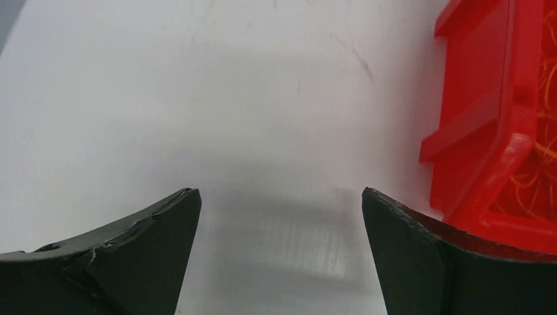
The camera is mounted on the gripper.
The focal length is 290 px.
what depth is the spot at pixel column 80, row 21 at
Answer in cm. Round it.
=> Roughly 23 centimeters.
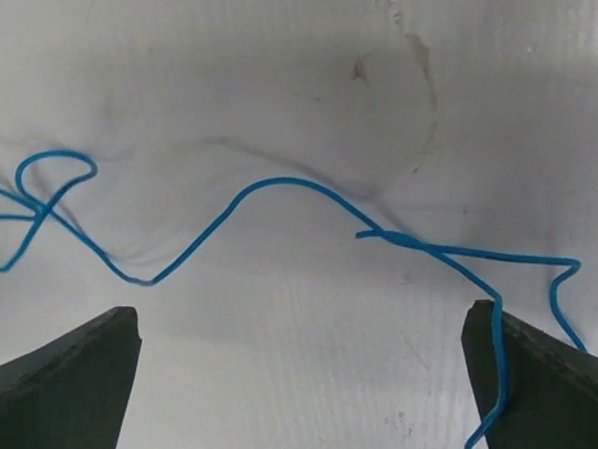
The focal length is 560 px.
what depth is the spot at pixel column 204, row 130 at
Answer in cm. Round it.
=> Roughly 16 centimeters.
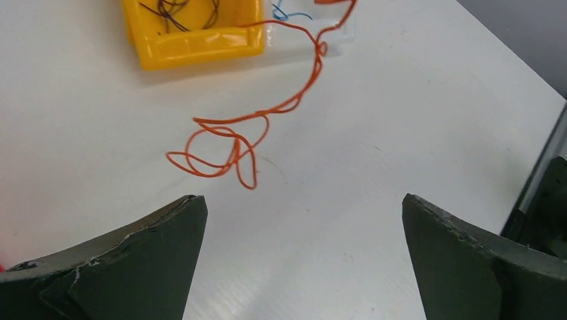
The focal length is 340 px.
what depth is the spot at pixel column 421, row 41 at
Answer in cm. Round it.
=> Roughly 49 centimeters.
